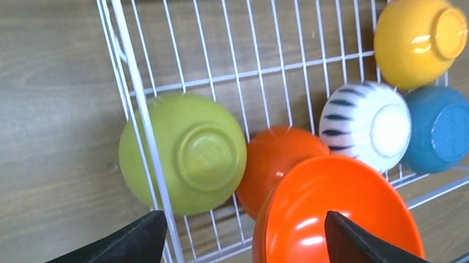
**Does the striped bowl at column 365, row 117 appear somewhere other than right of the photo's centre?
A. yes B. no**
B. no

**When the red-orange bowl at column 316, row 182 is dragged toward the photo's centre, which side of it leads, left or right?
A. right B. left**
B. left

**Sharing only one half of the picture, left or right, which half would mostly show the red-orange bowl at column 316, row 182?
A. left B. right**
B. right

